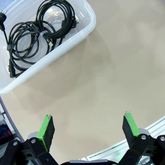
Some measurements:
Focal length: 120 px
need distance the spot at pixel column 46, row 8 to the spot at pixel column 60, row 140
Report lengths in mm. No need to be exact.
approximately 424 millimetres

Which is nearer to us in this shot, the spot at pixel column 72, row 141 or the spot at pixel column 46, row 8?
the spot at pixel column 46, row 8

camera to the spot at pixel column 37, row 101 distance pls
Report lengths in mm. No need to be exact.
approximately 392 millimetres

